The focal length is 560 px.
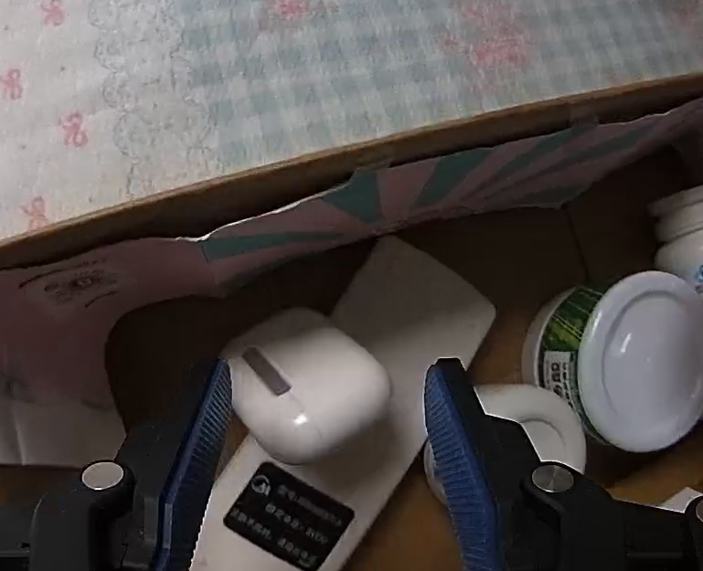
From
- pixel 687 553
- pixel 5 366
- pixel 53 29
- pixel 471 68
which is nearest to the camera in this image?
pixel 687 553

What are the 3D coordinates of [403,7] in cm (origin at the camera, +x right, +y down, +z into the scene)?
(2.5, -12.8, 23.9)

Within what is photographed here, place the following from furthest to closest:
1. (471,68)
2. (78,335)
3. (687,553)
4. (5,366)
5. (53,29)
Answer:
(471,68) → (53,29) → (78,335) → (5,366) → (687,553)

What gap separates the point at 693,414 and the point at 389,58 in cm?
19.9

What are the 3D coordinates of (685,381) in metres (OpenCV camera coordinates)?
(0.130, 0.040, 0.191)

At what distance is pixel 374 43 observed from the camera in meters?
0.23

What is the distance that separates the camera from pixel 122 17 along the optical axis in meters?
0.21

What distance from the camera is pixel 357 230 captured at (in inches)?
7.54

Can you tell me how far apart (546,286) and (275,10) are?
170mm

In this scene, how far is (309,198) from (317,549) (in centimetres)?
12.8

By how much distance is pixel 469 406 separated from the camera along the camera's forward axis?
10.1 cm

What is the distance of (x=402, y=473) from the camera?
7.93 inches

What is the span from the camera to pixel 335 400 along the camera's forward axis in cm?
17.3

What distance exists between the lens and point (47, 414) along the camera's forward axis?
5.36 inches

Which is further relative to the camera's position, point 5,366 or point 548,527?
point 5,366

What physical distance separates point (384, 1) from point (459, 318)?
147 millimetres

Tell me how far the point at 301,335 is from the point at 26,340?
87mm

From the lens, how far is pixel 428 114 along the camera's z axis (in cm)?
23.8

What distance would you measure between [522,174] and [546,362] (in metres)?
0.08

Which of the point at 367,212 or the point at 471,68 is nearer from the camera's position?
the point at 367,212

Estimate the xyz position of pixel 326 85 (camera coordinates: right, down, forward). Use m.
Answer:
(-0.010, -0.085, 0.229)

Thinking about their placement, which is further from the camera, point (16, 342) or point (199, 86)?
point (199, 86)

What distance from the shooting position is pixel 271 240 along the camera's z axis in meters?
0.16
